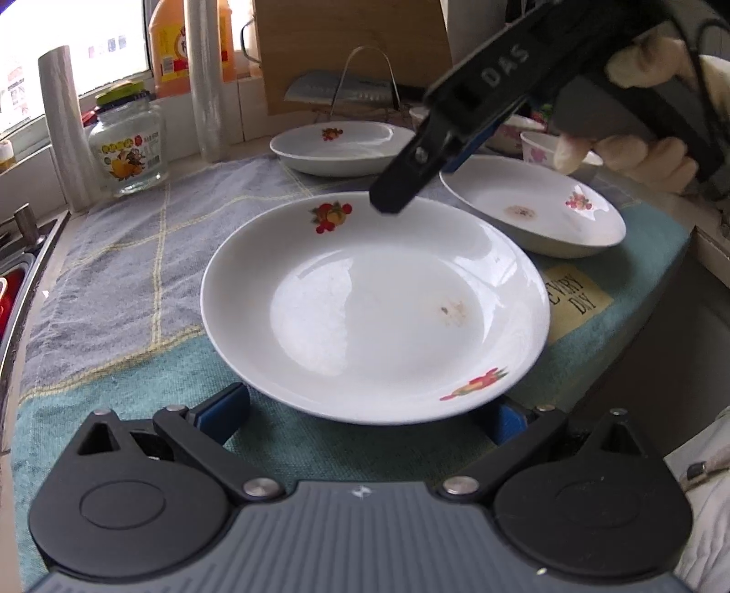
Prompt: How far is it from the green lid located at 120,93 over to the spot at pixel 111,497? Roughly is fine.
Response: 455mm

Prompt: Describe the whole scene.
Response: A black gripper at the bottom of the view is at the edge of a white dish with red floral decorations, above a grey and teal cloth on a counter. A gloved hand at the upper right holds another black device marked DAS, which reaches over the dish. More white dishes, a glass jar with a yellow-green lid, an orange container and a wooden board are in the background, with part of a sink at the left.

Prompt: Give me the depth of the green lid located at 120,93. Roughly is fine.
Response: 277mm

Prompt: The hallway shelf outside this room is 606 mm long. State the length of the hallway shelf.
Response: The hallway shelf is 606 mm long.

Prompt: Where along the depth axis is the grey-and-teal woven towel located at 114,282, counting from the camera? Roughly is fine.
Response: 211mm

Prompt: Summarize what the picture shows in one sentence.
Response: Two black grippers, one held by a gloved hand, are at a white floral dish on a cloth-covered counter with other dishes behind it.

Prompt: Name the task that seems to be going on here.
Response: Handling dishes with grippers

